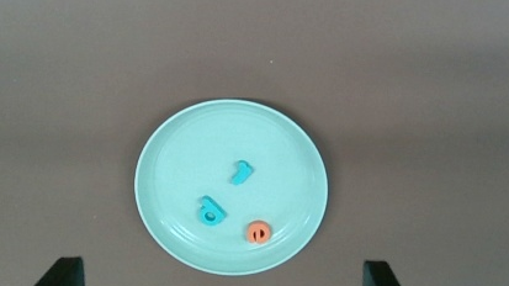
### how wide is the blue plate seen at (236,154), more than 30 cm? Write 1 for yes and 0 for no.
0

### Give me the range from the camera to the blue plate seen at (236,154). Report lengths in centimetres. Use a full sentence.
The camera sees the blue plate seen at (236,154) at a depth of 50.1 cm.

